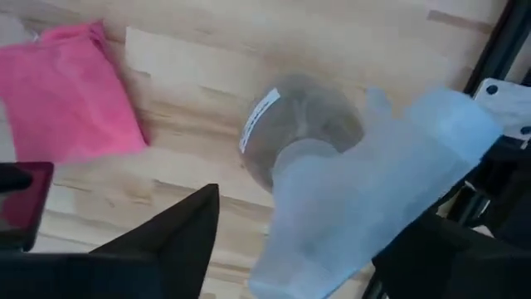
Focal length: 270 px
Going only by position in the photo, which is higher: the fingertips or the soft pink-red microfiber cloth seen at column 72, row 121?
the soft pink-red microfiber cloth seen at column 72, row 121

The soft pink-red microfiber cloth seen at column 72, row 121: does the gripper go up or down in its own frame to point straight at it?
down

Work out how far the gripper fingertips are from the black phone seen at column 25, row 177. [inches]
11.5 in

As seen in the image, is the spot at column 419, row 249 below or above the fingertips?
below

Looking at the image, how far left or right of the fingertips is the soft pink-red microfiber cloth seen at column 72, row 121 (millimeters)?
238 mm left

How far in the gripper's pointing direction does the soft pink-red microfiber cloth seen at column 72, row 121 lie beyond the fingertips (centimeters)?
21.3 cm

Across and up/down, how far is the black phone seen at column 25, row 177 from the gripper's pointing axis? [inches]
9.7 in left and 2.5 in down

